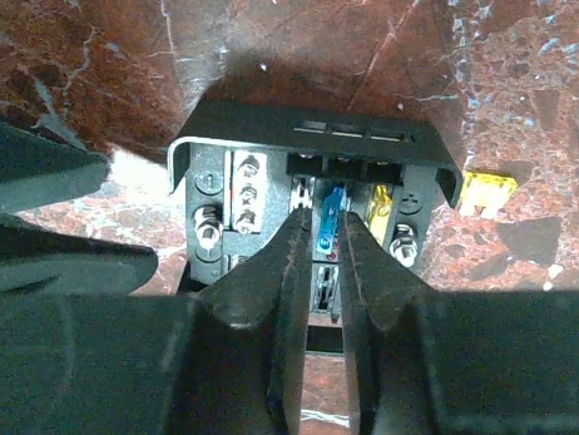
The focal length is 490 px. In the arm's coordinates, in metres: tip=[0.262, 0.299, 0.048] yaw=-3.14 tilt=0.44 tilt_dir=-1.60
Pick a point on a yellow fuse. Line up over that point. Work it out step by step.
Yellow fuse: at (488, 192)
Going straight down, the gripper lands at: (310, 200)
Offset right in the image ~ 0.066 m
Offset up in the image ~ -0.010 m
Image right, in the arm's axes = (cos(yaw), sin(yaw)) = (cos(-3.14), sin(-3.14)) = (-1.000, -0.002)
Image up, in the arm's axes = (-sin(yaw), cos(yaw)) = (0.002, -1.000)
Move = offset right * image right + offset up * image up = 0.066 * (-1.000, -0.002) + (-0.010) * (0.002, -1.000) = (-0.066, 0.010) m
New position = tip + move = (0.262, 0.299) + (-0.066, 0.010) = (0.196, 0.309) m
Length of the move = sqrt((-0.066)**2 + 0.010**2) = 0.067 m
Lined up before the move (within 0.02 m)? 0.067 >= 0.02, so no
